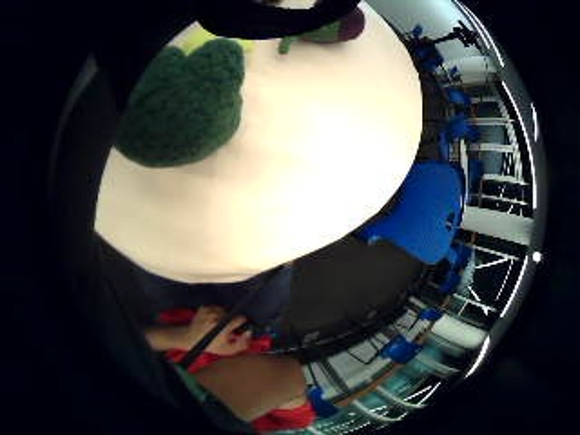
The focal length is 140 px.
Depth of the spot at (231, 185) from the viewer? [inches] Use a full sentence.
Answer:
The spot at (231, 185) appears at a camera distance of 5.9 inches.
Tell me how far into the scene the spot at (225, 187) sits, measured from the camera. [inches] Use a full sentence.
Answer:
From where the picture was taken, the spot at (225, 187) is about 5.8 inches away.
Is the spot at (203, 211) more in the foreground than the spot at (290, 164)?
Answer:
yes
Distance of the spot at (298, 107) from the lens? [inches] Use a full sentence.
Answer:
The spot at (298, 107) sits 6.2 inches from the camera.
Camera-to-spot at (403, 116) range? [inches] Use a full sentence.
Answer:
The spot at (403, 116) appears at a camera distance of 9.8 inches.
Not the pixel distance, the real one: how far is the spot at (225, 187) from the spot at (290, 164)? [inches] Use a full sentence.
Answer:
The direct distance between the spot at (225, 187) and the spot at (290, 164) works out to 3.3 inches.
